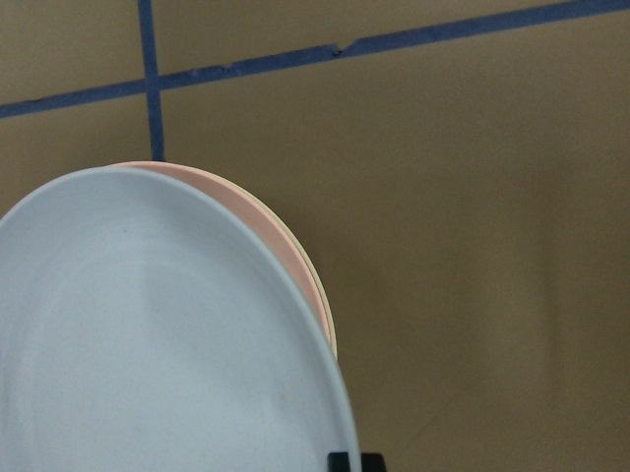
Of the two, point x=49, y=405 and point x=599, y=161, the farther is point x=599, y=161.
The photo places point x=577, y=153 at a depth of 25 cm.
The camera sees point x=170, y=277 at a depth of 20 cm.
Going straight from point x=170, y=277 to point x=577, y=153 covers 22 cm.
